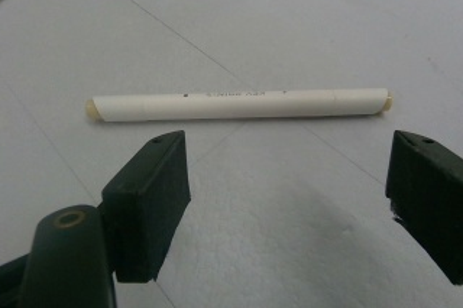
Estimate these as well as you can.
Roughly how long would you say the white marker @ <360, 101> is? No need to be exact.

0.15 metres

